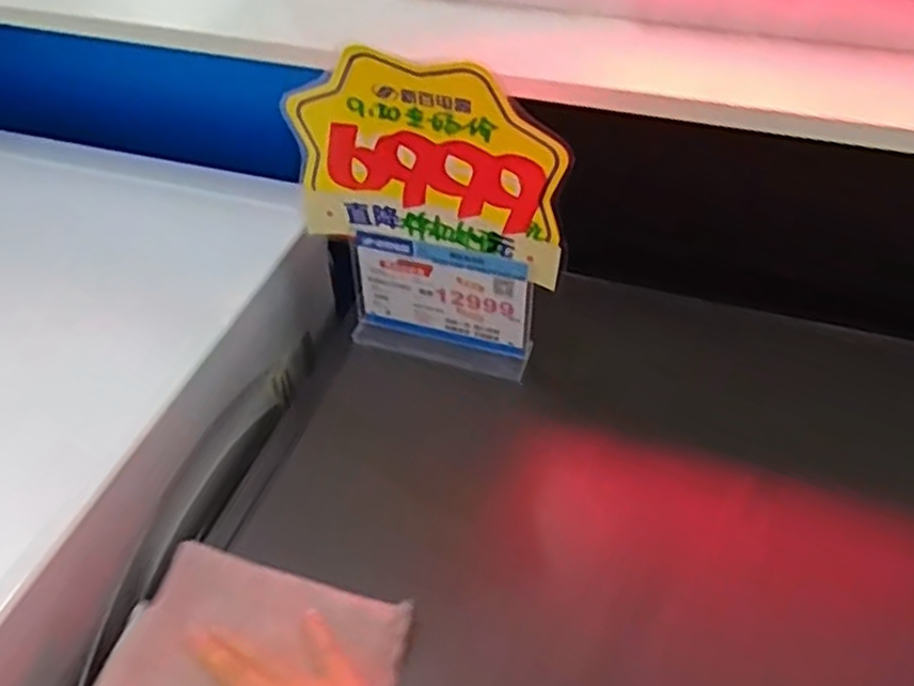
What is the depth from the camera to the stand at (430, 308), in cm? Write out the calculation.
Opposite edges: (354, 292), (531, 324)
True size across the line of sight ≈ 14.7 cm
Size in pixels = √((531 - 354)² + (324 - 292)²) = 180 px
Focal length ≈ 800 px
Depth = focal length · true size / size in pixels = 800 · 14.7 / 180 = 65.3 cm
